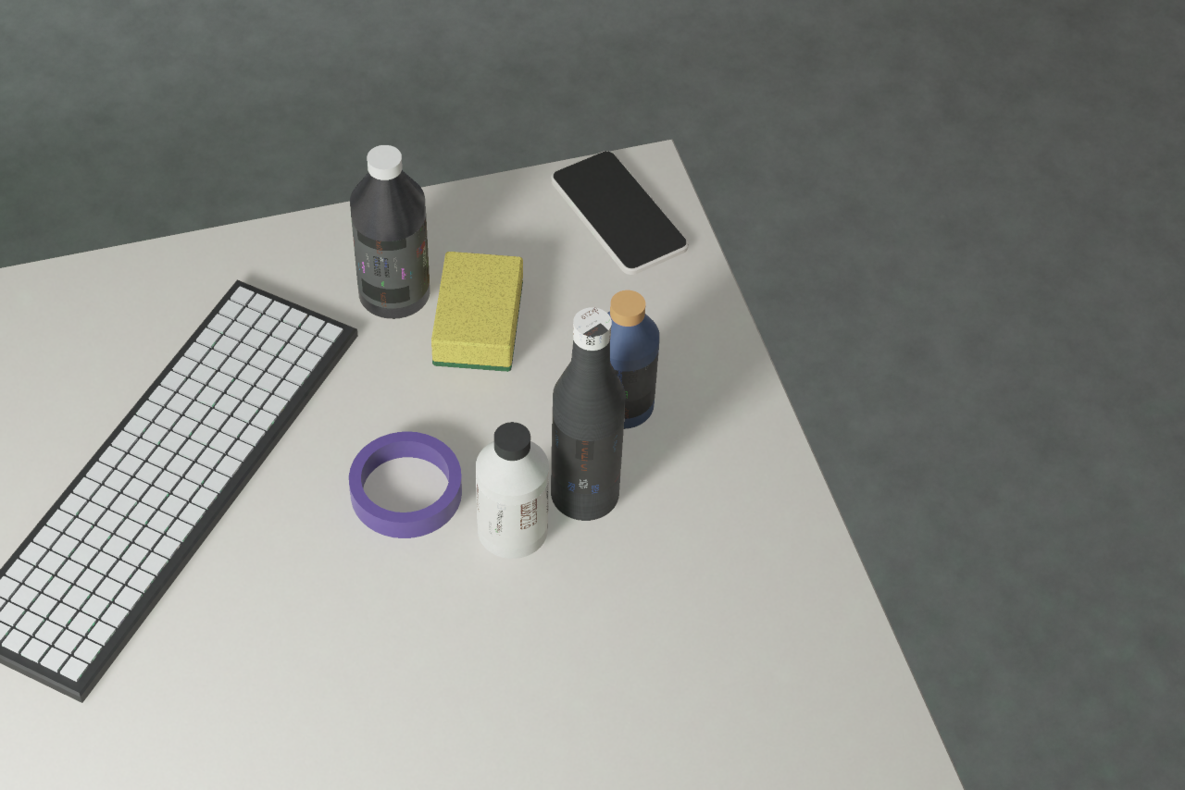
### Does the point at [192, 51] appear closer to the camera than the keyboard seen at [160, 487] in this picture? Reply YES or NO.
NO

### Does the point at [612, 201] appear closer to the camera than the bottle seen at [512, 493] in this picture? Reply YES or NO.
NO

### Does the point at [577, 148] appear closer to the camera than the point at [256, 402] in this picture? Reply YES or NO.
NO

